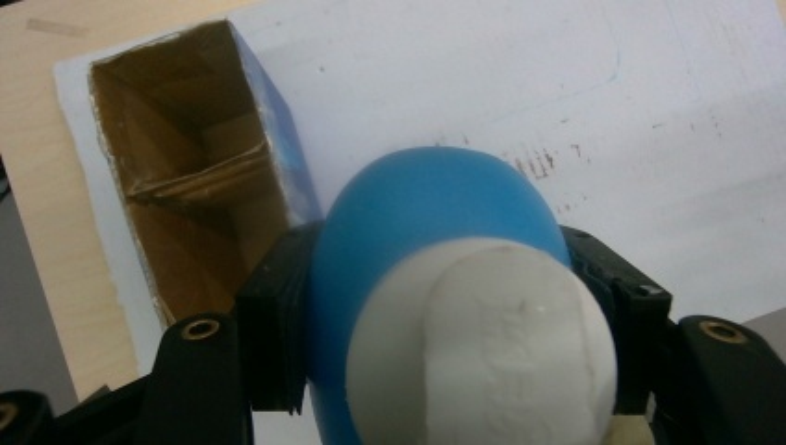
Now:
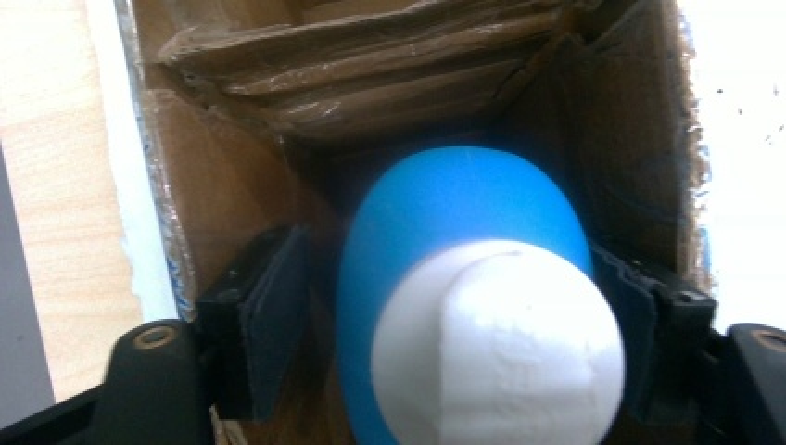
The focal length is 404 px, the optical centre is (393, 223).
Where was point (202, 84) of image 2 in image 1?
[144, 197]
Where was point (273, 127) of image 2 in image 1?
[179, 205]
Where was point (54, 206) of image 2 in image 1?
[62, 260]
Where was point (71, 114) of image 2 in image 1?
[68, 202]
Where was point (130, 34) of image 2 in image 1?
[119, 189]
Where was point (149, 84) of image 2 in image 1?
[127, 203]
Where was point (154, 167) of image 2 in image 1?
[131, 229]
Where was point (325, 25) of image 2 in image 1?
[181, 178]
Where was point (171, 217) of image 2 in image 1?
[138, 243]
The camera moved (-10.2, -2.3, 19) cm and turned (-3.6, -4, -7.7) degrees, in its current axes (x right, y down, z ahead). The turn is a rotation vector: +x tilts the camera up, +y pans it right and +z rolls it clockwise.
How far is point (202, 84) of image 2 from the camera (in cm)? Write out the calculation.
In image 1: (144, 197)
Lens distortion: small
Without the rotation = (144, 197) rotated by (3.6, 4, 7.7) degrees = (187, 143)
Shift in y = 143 − 84 = 59 px
Pixels from centre = 143 − 223 = -80 px
Depth = (focal length × move down − pixels from centre × move ahead) ÷ shift = (404 × (-2.3) − (-80) × 19) ÷ 59 = (-929.2 − (-1520)) ÷ 59 = 590.8 ÷ 59 = 10.0 cm
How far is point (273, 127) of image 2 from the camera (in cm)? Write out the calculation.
In image 1: (179, 205)
Lens distortion: small
Without the rotation = (179, 205) rotated by (3.6, 4, 7.7) degrees = (218, 155)
Shift in x = 218 − 273 = -55 px
Pixels from centre = 218 − 393 = -175 px
Depth = (focal length × move right − pixels from centre × move ahead) ÷ shift = (404 × (-10.2) − (-175) × 19) ÷ (-55) = (-4120.8 − (-3325)) ÷ (-55) = -795.8 ÷ (-55) = 14.5 cm
